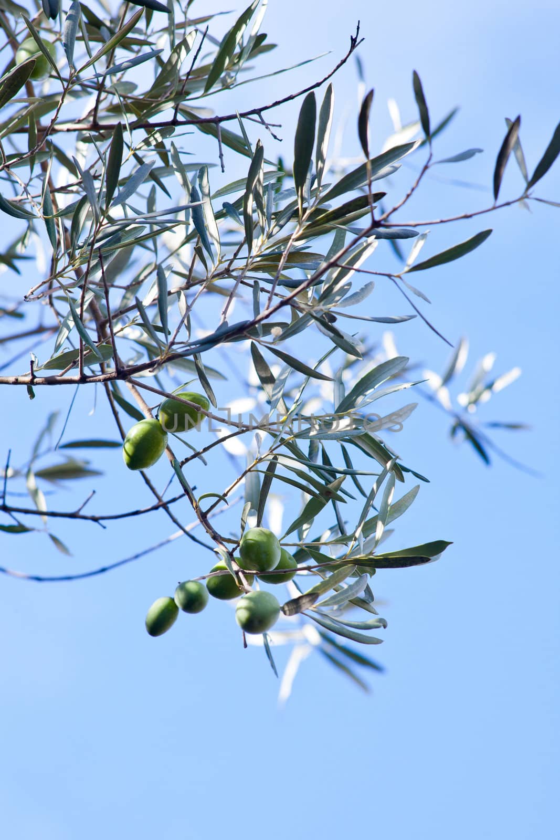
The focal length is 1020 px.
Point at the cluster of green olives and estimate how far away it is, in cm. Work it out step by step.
Location: (228, 588)
Endpoints: (146, 627), (294, 559)
Apparent size = sqrt((294 - 146)^2 + (627 - 559)^2) = 163 px
Real size ≈ 7.9 cm
Depth = focal length * real size / apparent size = 1020 * 7.9 / 163 = 49.4 cm
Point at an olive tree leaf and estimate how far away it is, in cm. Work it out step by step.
Location: (304, 144)
Endpoints: (299, 209), (312, 91)
Apparent size = sqrt((312 - 299)^2 + (209 - 91)^2) = 119 px
Real size ≈ 5.0 cm
Depth = focal length * real size / apparent size = 1020 * 5.0 / 119 = 42.9 cm
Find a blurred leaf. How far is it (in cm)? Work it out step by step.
Location: (453, 252)
Endpoints: (409, 272), (491, 232)
Apparent size = sqrt((491 - 409)^2 + (272 - 232)^2) = 91 px
Real size ≈ 3.8 cm
Depth = focal length * real size / apparent size = 1020 * 3.8 / 91 = 42.6 cm
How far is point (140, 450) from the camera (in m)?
0.531
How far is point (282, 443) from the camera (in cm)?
51.4
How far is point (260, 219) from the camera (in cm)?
49.8
